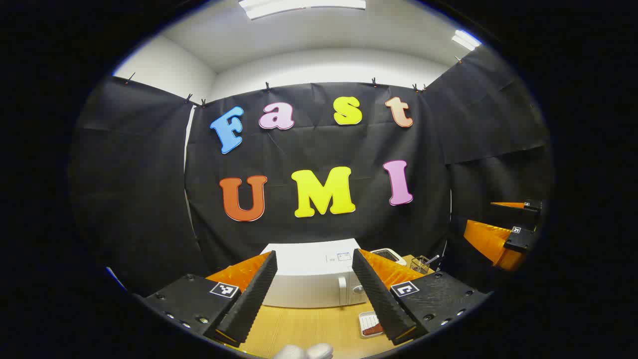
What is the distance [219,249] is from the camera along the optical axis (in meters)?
0.79

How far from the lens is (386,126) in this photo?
0.90m

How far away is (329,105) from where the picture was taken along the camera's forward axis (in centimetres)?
92.9

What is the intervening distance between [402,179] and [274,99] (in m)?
1.02

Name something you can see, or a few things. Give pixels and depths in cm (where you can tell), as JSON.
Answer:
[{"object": "small wire holder", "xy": [423, 263]}, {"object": "white microwave", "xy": [309, 279], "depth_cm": 37.8}, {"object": "wooden table", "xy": [309, 329]}, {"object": "small white tray", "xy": [371, 324]}]

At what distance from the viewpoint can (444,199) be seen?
767mm

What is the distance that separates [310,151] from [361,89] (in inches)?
26.63

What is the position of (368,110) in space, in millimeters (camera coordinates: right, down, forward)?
(351, -545, 937)

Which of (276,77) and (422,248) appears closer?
(422,248)

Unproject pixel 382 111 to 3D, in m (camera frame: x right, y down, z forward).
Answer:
(0.451, -0.537, 0.919)

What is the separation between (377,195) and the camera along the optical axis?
861 millimetres

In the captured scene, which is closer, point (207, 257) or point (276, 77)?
point (207, 257)

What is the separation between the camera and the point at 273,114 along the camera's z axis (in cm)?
91.6

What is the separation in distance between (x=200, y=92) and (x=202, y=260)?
58.92 inches

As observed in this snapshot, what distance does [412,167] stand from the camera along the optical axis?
0.86 metres

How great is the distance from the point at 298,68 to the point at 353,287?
1565 millimetres

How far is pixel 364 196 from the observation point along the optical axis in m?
0.88

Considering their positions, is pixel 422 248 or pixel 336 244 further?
pixel 422 248
